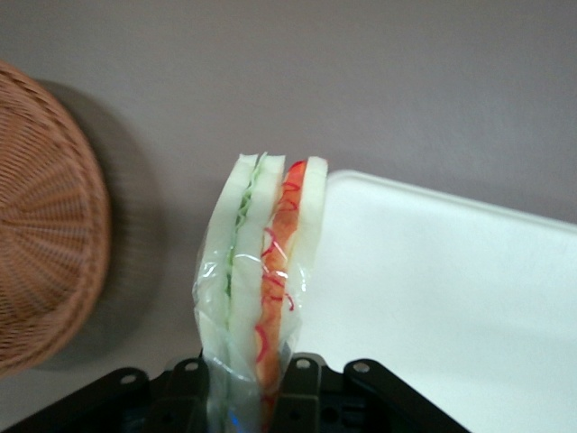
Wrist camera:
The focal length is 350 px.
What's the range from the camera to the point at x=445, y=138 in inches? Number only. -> 12.1
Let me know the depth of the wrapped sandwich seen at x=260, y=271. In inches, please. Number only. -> 5.2
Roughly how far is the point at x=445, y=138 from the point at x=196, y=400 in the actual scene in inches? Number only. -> 11.6
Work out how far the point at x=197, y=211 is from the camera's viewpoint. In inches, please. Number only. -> 13.3
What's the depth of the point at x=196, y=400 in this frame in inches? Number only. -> 3.6
